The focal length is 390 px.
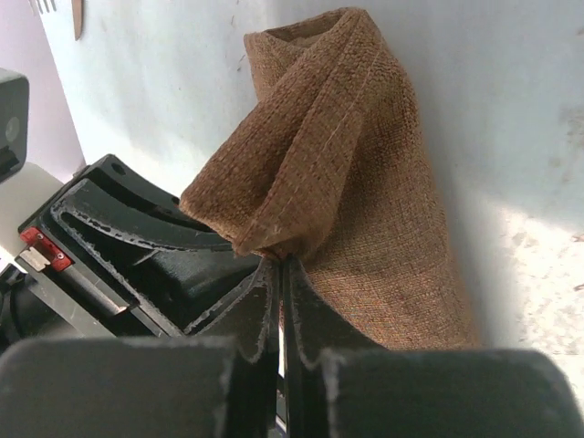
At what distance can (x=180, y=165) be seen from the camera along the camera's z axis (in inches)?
12.12

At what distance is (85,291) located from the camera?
0.16 metres

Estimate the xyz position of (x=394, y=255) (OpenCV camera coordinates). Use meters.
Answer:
(0.034, 0.012, 0.131)

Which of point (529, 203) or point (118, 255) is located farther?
point (118, 255)

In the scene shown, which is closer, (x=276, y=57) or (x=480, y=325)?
(x=276, y=57)

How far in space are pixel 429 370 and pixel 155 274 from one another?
0.16 meters

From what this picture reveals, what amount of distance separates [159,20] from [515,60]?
21.2 cm

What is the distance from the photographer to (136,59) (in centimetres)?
28.9

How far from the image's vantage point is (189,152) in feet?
0.94

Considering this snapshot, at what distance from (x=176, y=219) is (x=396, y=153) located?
0.11 metres

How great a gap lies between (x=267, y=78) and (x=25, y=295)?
0.493ft

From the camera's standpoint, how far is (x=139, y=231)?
0.16 metres

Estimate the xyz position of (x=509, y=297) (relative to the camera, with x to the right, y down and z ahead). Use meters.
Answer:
(0.081, 0.029, 0.146)

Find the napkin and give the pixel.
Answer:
[343,173]

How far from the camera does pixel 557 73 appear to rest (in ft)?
0.35

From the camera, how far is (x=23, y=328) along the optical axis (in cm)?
17.7

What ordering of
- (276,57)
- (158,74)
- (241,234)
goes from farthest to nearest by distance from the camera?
1. (158,74)
2. (276,57)
3. (241,234)

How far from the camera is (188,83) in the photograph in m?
0.25
